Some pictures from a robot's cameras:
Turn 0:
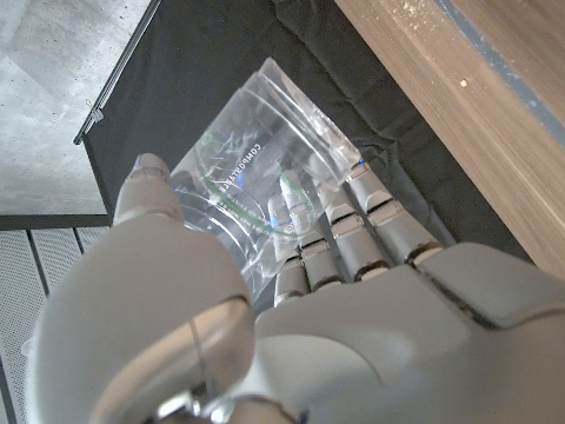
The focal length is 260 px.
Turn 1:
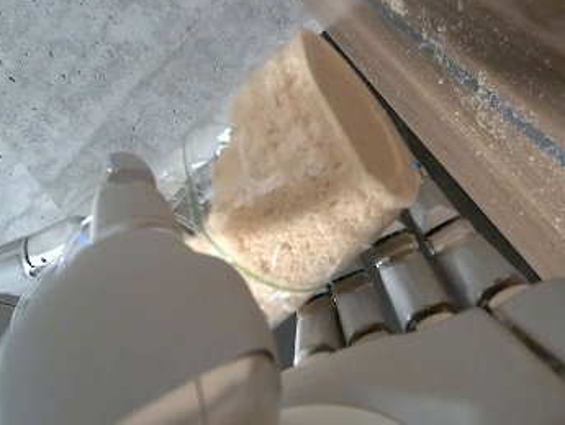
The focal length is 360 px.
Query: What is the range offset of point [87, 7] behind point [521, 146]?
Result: The depth gap between point [521, 146] and the farther point [87, 7] is 0.535 m.
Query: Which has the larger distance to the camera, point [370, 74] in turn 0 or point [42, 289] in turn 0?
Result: Out of point [370, 74] in turn 0 and point [42, 289] in turn 0, the one further from the camera is point [42, 289] in turn 0.
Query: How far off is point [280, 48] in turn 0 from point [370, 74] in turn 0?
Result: The distance separating point [370, 74] in turn 0 and point [280, 48] in turn 0 is roughly 0.223 m.
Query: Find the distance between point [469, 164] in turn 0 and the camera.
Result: From where the picture was taken, point [469, 164] in turn 0 is about 0.398 m away.
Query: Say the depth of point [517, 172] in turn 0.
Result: Point [517, 172] in turn 0 has a depth from the camera of 0.277 m.
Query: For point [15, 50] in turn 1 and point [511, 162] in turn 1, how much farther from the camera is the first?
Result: Compared with point [511, 162] in turn 1, point [15, 50] in turn 1 is farther from the lens by 0.507 m.
